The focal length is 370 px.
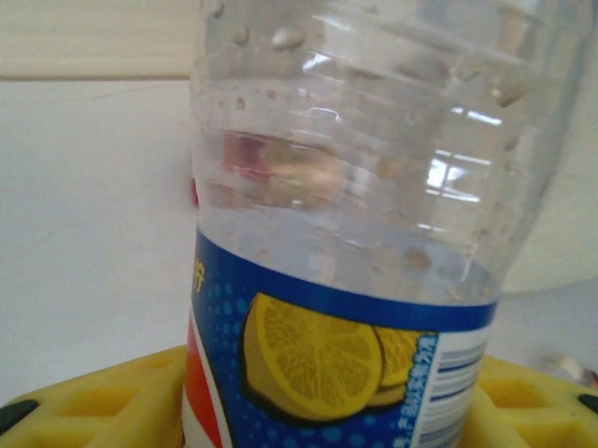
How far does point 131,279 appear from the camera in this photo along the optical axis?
333 mm

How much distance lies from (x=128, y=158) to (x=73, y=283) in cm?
13.9

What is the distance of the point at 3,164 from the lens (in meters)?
0.351

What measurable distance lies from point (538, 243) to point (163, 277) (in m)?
0.326

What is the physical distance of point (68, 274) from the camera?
1.059 ft

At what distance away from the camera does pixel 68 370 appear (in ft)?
0.959

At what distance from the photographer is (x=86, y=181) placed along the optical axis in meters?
0.364

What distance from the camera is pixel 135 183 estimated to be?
0.374m

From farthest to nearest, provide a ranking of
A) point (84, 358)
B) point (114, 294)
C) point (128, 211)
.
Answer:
point (128, 211), point (114, 294), point (84, 358)

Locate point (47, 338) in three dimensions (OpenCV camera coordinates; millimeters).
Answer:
(-207, 94, 298)

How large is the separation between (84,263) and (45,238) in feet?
0.142

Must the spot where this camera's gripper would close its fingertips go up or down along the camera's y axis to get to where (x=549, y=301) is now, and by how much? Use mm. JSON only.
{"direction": "down", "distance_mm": 57}

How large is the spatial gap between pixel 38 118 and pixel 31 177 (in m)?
0.073

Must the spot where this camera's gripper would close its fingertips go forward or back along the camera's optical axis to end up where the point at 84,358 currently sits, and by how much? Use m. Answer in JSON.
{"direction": "forward", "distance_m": 0.205}

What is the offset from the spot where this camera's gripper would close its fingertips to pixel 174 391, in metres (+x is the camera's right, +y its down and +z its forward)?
(-0.025, -0.003, -0.025)

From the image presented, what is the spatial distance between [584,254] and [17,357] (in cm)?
45.2

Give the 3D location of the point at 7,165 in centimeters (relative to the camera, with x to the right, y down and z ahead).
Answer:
(-28.3, -5.6, 35.2)

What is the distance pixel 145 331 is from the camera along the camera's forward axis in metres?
0.317

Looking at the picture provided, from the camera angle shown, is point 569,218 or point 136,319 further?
point 136,319

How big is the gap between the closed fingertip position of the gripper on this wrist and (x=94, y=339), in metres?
0.281

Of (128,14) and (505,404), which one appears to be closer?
(505,404)

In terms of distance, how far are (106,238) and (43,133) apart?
0.139m

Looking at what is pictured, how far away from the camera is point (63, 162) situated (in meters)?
0.366

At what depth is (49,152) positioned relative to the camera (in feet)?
1.205

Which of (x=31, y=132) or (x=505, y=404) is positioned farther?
(x=31, y=132)

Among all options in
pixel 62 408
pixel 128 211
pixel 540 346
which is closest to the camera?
pixel 62 408

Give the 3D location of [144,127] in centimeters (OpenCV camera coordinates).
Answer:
(-17.2, -10.7, 40.5)
